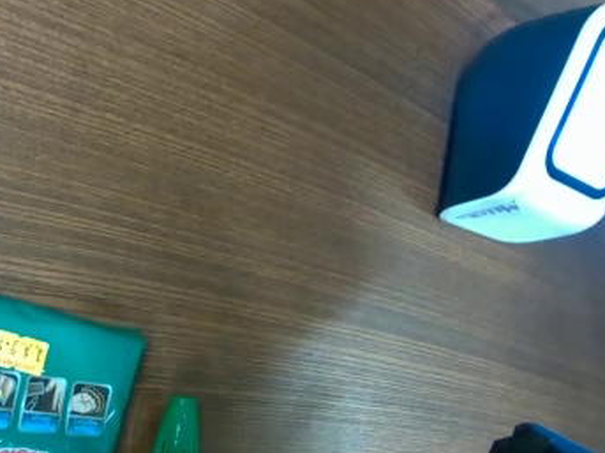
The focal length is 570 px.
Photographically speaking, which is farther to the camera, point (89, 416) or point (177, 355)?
point (177, 355)

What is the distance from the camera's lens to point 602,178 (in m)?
0.340

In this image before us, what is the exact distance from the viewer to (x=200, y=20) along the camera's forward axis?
0.260 metres

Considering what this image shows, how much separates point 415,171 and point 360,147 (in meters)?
0.044

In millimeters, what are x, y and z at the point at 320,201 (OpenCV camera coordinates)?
(8, -13, 301)

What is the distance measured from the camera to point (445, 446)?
358 millimetres

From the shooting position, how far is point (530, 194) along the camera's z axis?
1.040ft

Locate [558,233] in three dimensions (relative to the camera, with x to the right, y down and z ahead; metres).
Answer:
(0.152, 0.005, 0.363)

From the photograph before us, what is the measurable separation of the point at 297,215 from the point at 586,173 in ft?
0.533

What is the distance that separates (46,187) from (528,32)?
0.265 m

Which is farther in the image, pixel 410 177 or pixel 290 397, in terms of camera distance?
pixel 410 177

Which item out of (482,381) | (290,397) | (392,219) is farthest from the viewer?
(482,381)

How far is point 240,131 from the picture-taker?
27.2cm

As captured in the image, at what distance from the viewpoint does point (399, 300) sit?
0.335 metres

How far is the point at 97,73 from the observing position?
23.0cm

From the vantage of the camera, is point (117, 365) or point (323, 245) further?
point (323, 245)

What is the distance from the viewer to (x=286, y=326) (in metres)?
0.286

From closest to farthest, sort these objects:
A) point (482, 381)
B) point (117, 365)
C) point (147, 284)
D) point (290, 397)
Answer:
point (117, 365) < point (147, 284) < point (290, 397) < point (482, 381)

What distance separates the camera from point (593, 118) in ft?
1.051

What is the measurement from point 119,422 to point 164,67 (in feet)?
0.496

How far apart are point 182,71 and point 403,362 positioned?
0.663ft

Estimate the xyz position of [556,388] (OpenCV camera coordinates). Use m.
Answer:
(0.183, 0.119, 0.434)

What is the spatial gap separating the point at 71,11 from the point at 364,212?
0.177m
